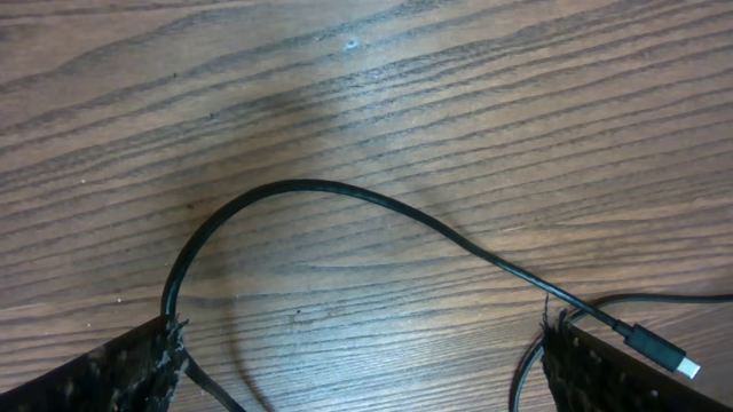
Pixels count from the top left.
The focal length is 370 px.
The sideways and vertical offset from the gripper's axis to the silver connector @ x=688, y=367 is 16 centimetres to the right and 8 centimetres down.
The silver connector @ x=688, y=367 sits 19 centimetres from the gripper's fingertips.
